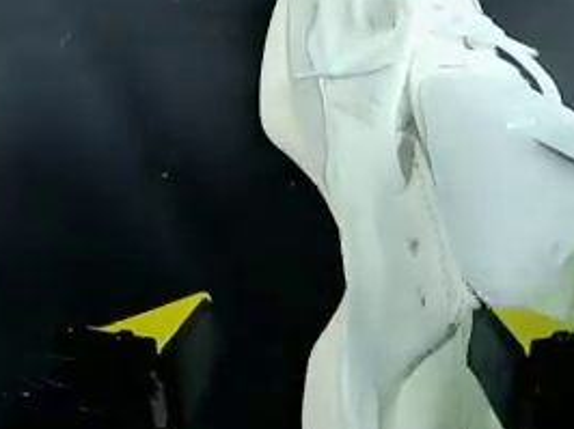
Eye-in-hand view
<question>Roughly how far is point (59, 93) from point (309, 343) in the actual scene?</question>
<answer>Approx. 6.4 inches</answer>
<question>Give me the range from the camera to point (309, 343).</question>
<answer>Approx. 8.2 inches</answer>
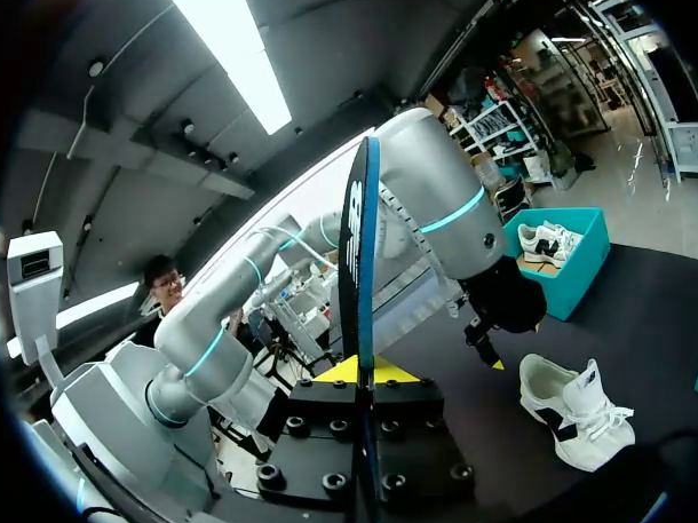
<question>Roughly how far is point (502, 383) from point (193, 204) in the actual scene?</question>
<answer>Approx. 197.6 inches</answer>
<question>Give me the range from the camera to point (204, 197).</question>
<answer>Approx. 156.7 inches</answer>
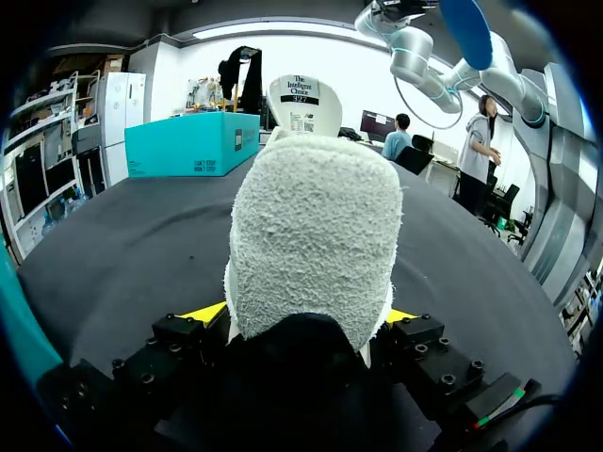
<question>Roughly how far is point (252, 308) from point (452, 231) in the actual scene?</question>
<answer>Approx. 14.9 inches</answer>
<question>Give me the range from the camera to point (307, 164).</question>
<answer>Approx. 2.0 inches</answer>
